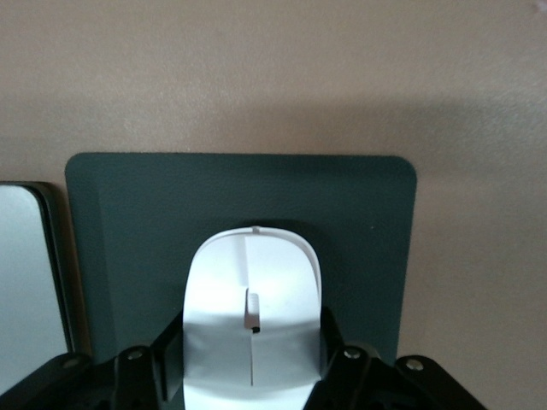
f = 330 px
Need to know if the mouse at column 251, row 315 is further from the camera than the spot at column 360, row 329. No.
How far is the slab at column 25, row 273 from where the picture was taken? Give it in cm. Around 15.4 centimetres.
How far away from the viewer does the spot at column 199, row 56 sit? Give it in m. Around 0.138 metres.
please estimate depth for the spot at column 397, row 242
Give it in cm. Around 15.1 centimetres.
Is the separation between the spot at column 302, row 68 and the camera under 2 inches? No.
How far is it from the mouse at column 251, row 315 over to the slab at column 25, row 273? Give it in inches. Around 4.3 inches.
